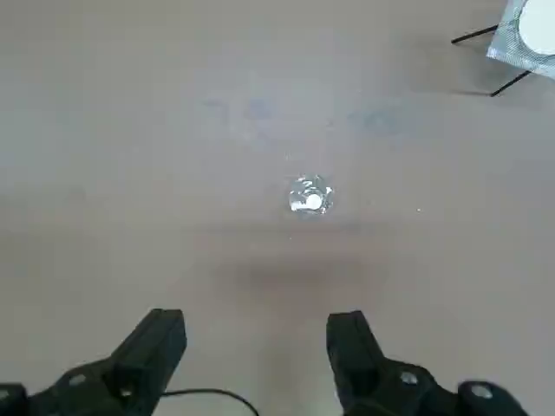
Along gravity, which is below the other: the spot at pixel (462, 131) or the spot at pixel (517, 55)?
the spot at pixel (462, 131)
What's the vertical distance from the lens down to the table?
598 mm
